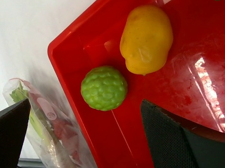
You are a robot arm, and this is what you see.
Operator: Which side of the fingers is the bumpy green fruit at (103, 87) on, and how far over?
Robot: 2.9cm to the right
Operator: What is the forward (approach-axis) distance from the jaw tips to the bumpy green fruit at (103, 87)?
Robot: 9.3cm
